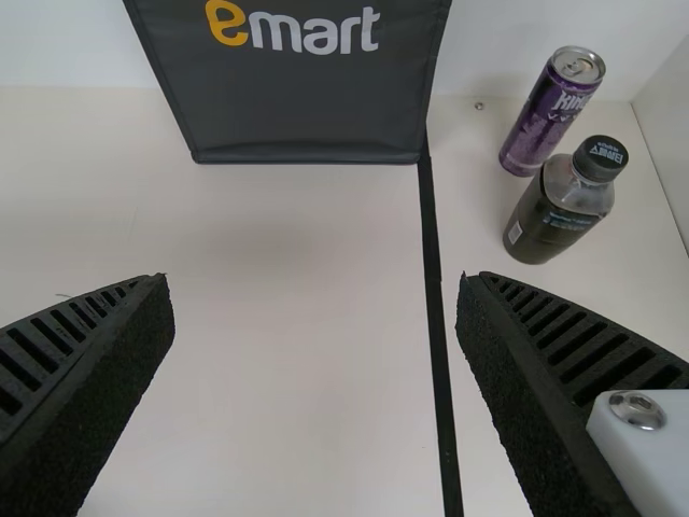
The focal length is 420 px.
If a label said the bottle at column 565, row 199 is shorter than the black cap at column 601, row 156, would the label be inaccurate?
yes
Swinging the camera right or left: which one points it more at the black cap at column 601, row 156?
right
